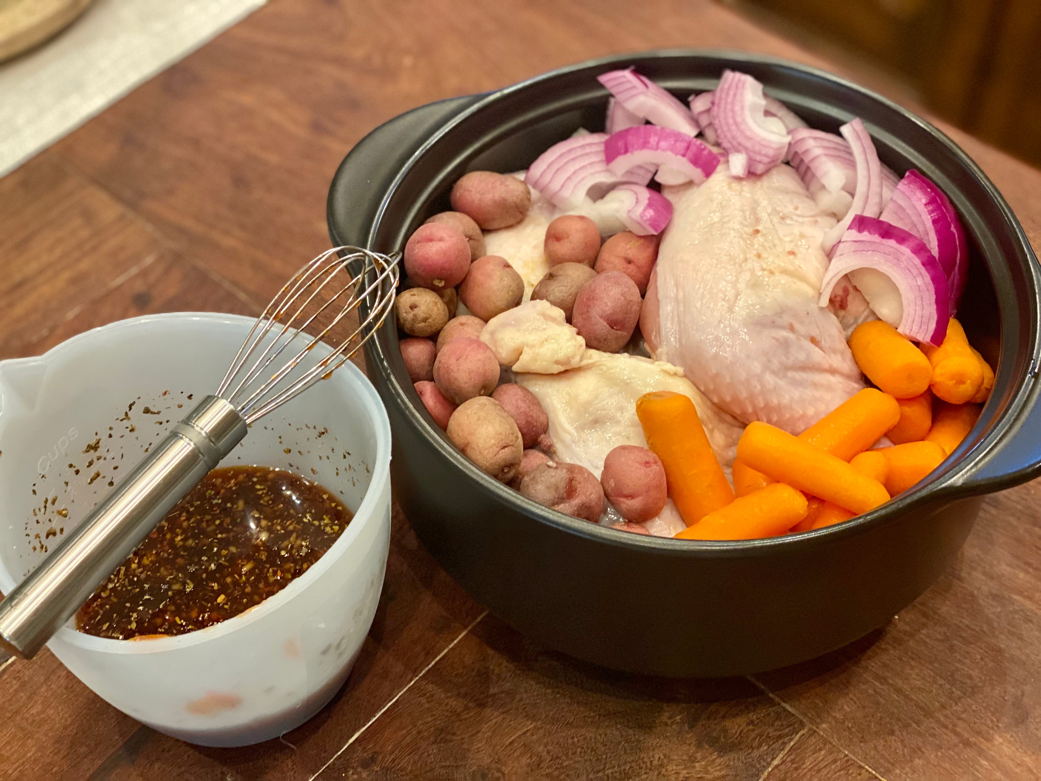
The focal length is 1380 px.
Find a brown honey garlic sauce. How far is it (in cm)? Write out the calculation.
Location: (218, 554)
Opposite edges: (80, 629), (330, 492)
Span in pixels = √((330 - 80)² + (629 - 492)²) = 285 px
Actual span ≈ 10.1 cm
Depth = focal length × actual span / span in pixels = 1380 × 10.1 / 285 = 48.9 cm
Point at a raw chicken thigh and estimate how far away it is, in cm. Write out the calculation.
Location: (751, 300)
Opposite edges: (713, 175), (790, 431)
Span in pixels = √((790 - 713)² + (431 - 175)²) = 267 px
Actual span ≈ 10.1 cm
Depth = focal length × actual span / span in pixels = 1380 × 10.1 / 267 = 52.2 cm
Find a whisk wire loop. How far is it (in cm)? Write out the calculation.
Location: (308, 318)
Opposite edges: (229, 401), (398, 253)
Span in pixels = √((398 - 229)² + (401 - 253)²) = 225 px
Actual span ≈ 7.9 cm
Depth = focal length × actual span / span in pixels = 1380 × 7.9 / 225 = 48.5 cm
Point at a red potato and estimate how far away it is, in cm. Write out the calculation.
Location: (565, 490)
Opposite edges: (527, 476), (603, 503)
Span in pixels = √((603 - 527)² + (503 - 476)²) = 81 px
Actual span ≈ 2.8 cm
Depth = focal length × actual span / span in pixels = 1380 × 2.8 / 81 = 47.7 cm
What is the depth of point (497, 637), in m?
0.51
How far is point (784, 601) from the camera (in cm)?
44.4
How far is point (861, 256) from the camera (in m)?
0.51
